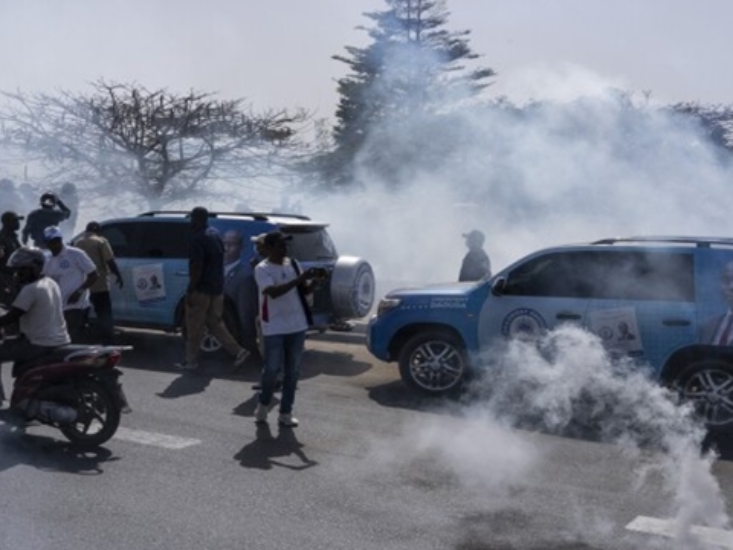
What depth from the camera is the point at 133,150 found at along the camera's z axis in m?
20.1

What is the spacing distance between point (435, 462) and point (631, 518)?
1.60 m

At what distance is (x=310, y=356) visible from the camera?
38.4 feet

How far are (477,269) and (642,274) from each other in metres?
3.69

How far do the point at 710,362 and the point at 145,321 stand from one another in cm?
625

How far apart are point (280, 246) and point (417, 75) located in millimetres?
14398

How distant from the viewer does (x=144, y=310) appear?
11760 mm

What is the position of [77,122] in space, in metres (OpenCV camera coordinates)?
(-5.49, -2.88, 20.17)

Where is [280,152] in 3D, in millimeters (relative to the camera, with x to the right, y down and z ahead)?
(-1734, -2471, 21315)

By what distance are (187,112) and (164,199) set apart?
1.72 meters

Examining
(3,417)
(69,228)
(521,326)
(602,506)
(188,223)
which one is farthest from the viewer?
(69,228)

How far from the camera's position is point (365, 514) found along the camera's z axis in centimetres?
587

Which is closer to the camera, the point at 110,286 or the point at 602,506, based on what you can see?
the point at 602,506

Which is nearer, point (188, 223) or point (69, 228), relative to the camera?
point (188, 223)

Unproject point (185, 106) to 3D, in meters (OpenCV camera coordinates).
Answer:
(-3.42, -3.19, 20.05)

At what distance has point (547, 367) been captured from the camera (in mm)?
8618

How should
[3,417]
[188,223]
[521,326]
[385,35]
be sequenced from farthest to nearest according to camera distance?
[385,35] > [188,223] > [521,326] > [3,417]

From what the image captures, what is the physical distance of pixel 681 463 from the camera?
7.05 m

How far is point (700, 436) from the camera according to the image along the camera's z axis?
7885 millimetres

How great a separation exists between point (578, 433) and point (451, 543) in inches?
114

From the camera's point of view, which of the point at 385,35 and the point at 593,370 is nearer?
the point at 593,370

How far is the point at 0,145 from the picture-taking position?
21529 mm

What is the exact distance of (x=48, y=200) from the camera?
514 inches
